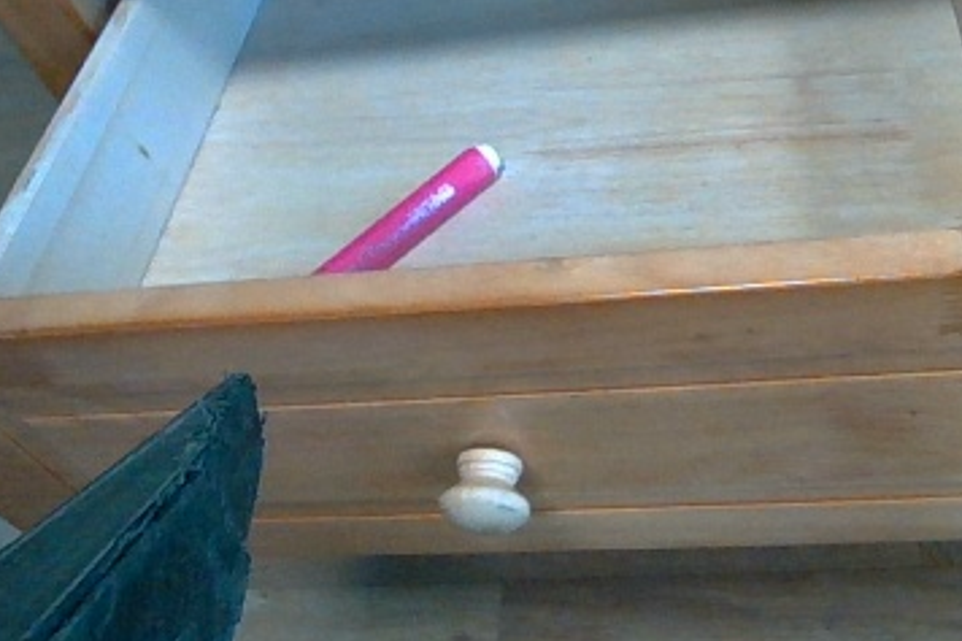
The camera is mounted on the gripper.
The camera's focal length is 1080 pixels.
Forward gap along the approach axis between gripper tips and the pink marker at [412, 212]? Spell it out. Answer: twenty-seven centimetres
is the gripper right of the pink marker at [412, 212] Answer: yes
